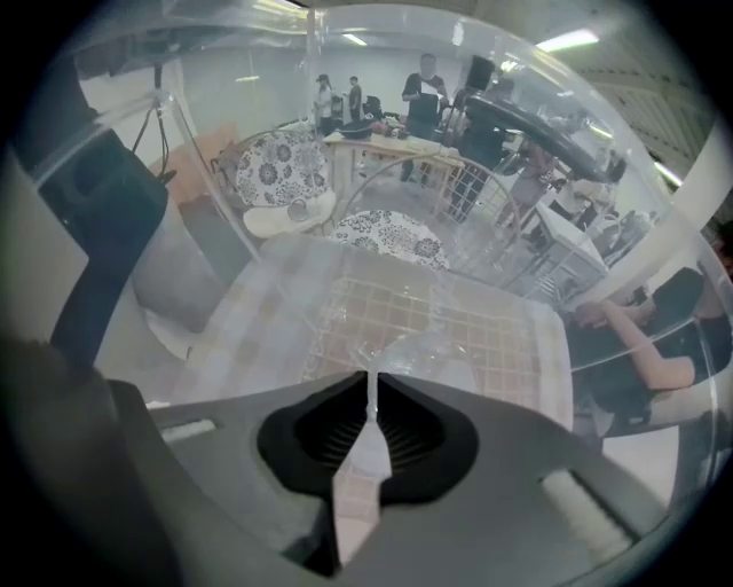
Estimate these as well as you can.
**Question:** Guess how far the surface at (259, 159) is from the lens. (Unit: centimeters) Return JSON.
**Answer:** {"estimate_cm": 58}

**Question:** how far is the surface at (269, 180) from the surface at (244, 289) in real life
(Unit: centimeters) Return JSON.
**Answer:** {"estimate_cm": 66}

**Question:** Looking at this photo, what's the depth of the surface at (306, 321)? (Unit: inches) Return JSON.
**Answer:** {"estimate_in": 10}

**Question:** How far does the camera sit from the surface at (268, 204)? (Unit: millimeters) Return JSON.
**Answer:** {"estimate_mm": 647}

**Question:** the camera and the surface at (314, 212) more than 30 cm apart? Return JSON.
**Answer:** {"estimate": true}

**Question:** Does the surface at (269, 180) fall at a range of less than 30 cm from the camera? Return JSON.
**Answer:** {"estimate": false}

